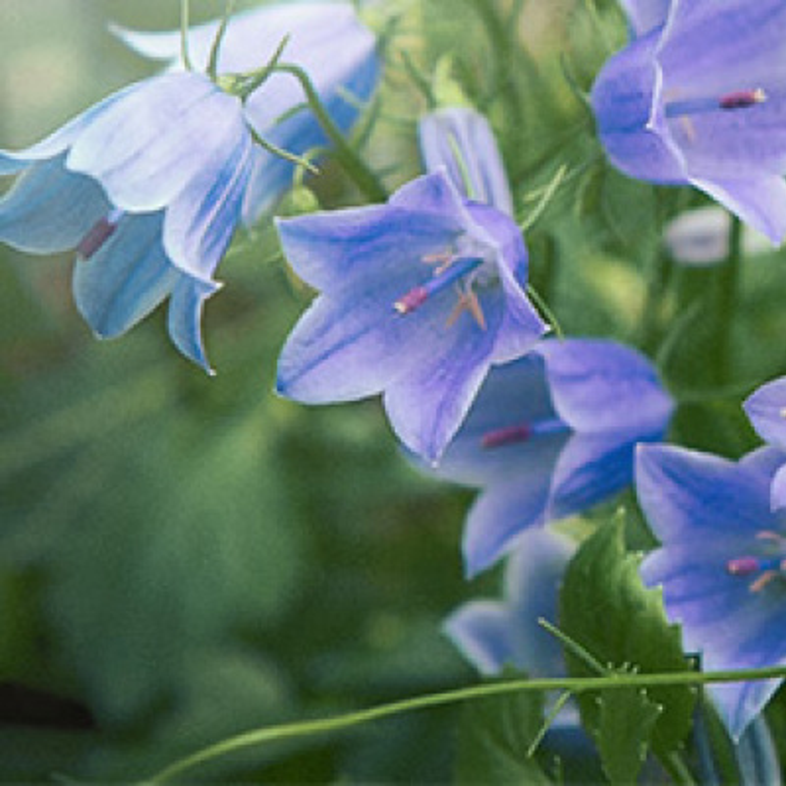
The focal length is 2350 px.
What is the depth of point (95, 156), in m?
0.237
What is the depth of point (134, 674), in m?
0.328
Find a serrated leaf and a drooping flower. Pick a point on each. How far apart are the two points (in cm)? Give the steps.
Serrated leaf: at (623, 637), depth ≈ 25.0 cm
Drooping flower: at (741, 568), depth ≈ 25.8 cm
Gap across the image ≈ 1.5 cm
Depth gap = 25.8 − 25.0 = 0.8 cm
Total distance = √(gap across the image² + depth gap²) = √(1.5² + 0.8²) = 1.7 cm
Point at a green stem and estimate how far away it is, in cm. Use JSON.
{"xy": [336, 138], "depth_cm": 25.1}
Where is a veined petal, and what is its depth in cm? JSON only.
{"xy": [779, 128], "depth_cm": 26.0}
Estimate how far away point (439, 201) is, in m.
0.240
